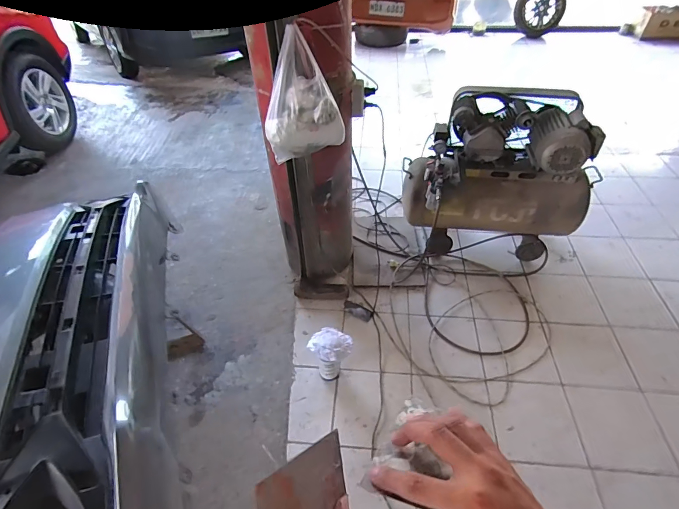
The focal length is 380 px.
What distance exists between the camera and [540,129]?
1.713 meters

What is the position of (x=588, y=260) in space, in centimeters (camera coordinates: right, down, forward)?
(140.7, 3.5, 212.8)

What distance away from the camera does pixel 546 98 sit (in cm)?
178.5

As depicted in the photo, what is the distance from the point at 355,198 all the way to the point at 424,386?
4.504 ft

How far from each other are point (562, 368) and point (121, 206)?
1828mm

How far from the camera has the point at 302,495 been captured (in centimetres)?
31.8

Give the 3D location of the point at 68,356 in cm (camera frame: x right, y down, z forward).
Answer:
(-49.5, 18.7, 68.8)

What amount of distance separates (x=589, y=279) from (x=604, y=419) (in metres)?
0.817

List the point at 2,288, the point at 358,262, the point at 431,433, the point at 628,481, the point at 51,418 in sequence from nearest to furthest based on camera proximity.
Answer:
1. the point at 431,433
2. the point at 51,418
3. the point at 2,288
4. the point at 628,481
5. the point at 358,262

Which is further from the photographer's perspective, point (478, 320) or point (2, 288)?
point (478, 320)

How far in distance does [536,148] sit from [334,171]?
37.28 inches

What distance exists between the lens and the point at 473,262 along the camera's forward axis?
2.128m

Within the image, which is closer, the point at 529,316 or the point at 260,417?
the point at 260,417

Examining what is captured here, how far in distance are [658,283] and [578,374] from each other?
86.7cm

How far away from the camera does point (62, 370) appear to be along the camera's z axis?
66.5cm

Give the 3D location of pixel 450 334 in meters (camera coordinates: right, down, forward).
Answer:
(0.523, 0.375, 1.777)

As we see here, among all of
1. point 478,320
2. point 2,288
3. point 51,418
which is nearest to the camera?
point 51,418

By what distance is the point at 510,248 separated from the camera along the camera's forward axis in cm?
221.0

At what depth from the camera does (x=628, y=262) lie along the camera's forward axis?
2.101 metres

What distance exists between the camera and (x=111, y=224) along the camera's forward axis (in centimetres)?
109.8

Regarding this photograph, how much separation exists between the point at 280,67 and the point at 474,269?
1.440 metres

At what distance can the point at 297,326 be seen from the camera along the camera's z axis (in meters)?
1.818
